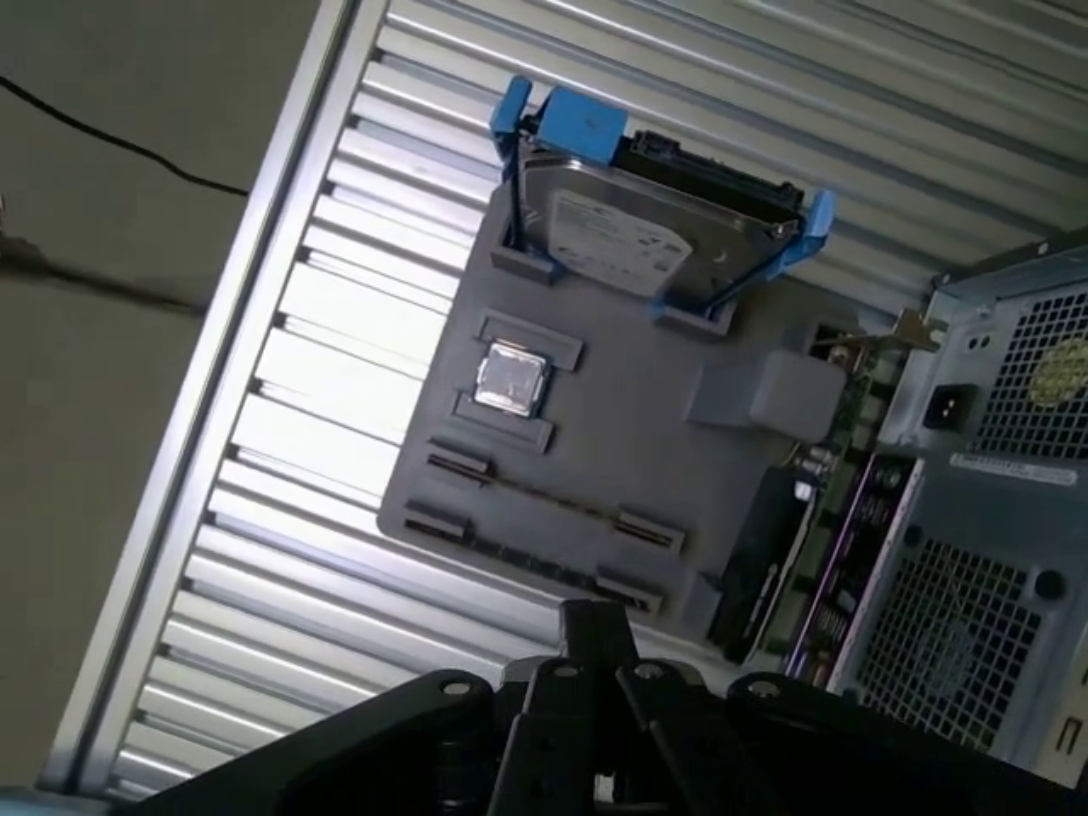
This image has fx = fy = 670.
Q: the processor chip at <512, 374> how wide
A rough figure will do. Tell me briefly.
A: 35mm, roughly.
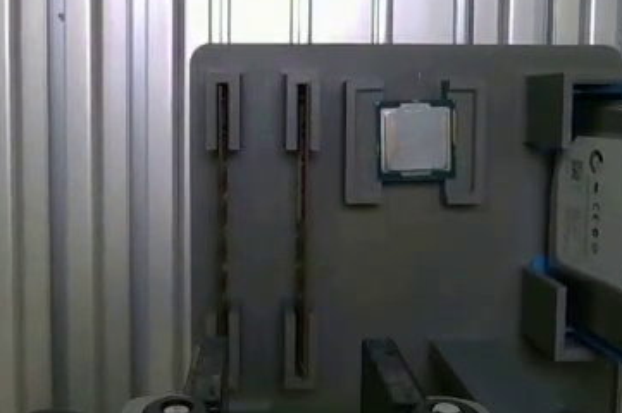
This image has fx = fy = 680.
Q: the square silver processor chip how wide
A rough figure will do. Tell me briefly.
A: 33mm, roughly.
